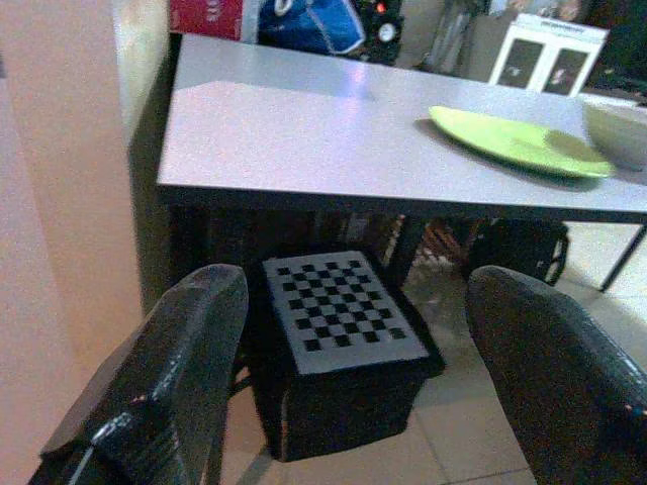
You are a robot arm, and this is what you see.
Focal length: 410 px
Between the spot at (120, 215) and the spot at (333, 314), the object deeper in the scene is the spot at (333, 314).
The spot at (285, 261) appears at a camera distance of 1.05 m.
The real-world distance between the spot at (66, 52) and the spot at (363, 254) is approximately 0.85 m.
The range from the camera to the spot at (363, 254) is 1.11 m.
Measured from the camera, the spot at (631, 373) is 0.06 m away.
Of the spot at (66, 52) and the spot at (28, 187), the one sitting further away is the spot at (28, 187).
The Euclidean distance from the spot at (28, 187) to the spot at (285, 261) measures 0.66 m.
